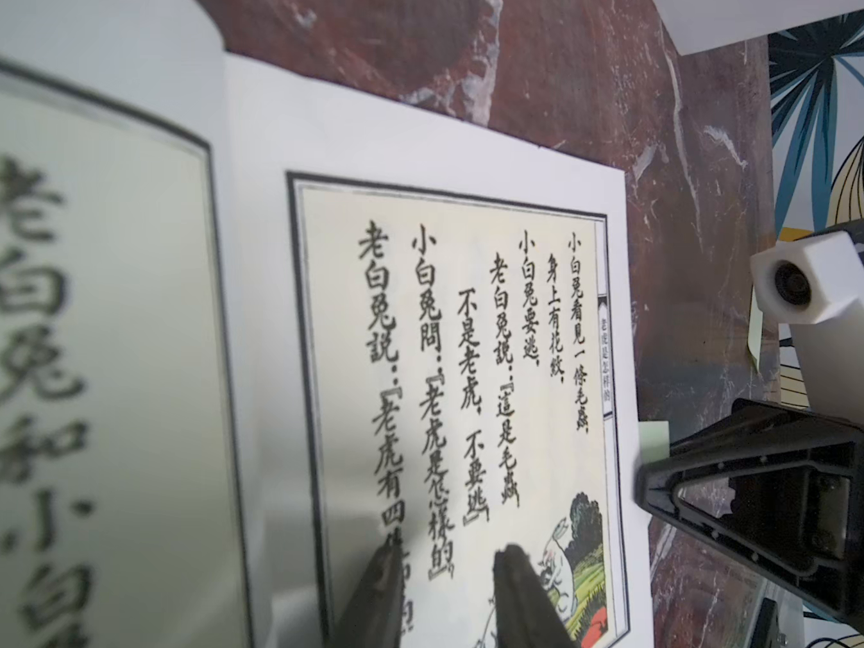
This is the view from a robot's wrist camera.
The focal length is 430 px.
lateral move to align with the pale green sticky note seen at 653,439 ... right 9.4 centimetres
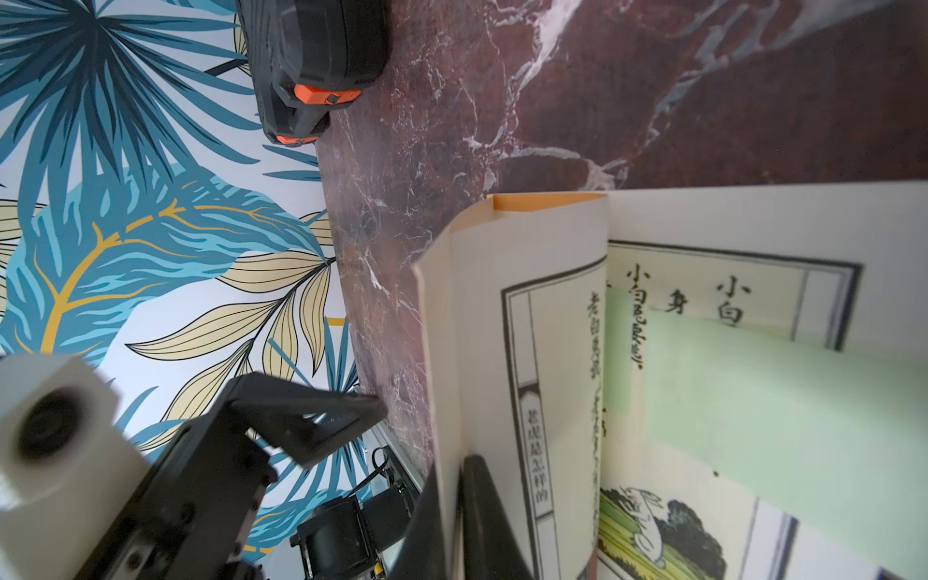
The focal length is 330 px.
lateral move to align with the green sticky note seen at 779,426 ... right 9.1 centimetres
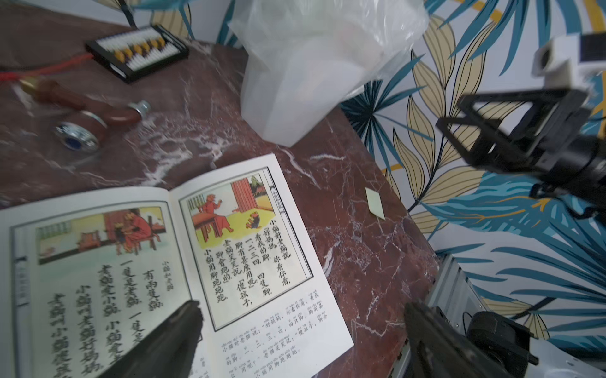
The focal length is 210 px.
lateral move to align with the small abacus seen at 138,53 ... left 26.8 centimetres
